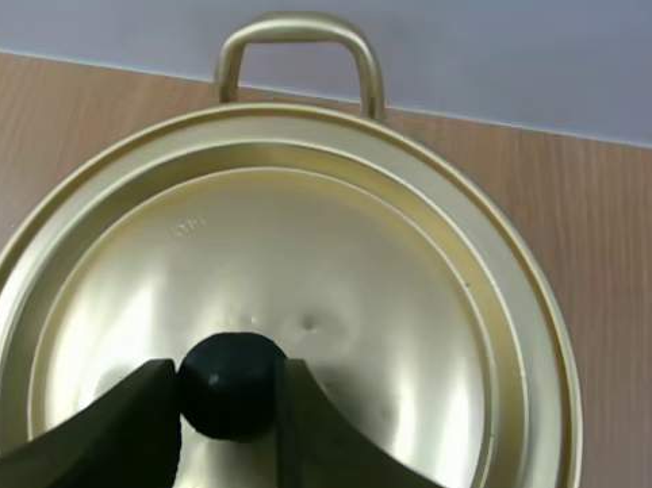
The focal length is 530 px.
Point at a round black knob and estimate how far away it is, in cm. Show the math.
Location: (230, 383)
Edges: (219, 438), (236, 332)
Span in pixels = sqrt((236 - 219)**2 + (438 - 332)**2) = 107 px
Physical span ~ 2.5 cm
Distance = focal length * physical span / span in pixels = 530 * 2.5 / 107 = 12.4 cm
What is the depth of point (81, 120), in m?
0.259
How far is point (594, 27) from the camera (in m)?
0.170
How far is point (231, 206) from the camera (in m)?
0.157
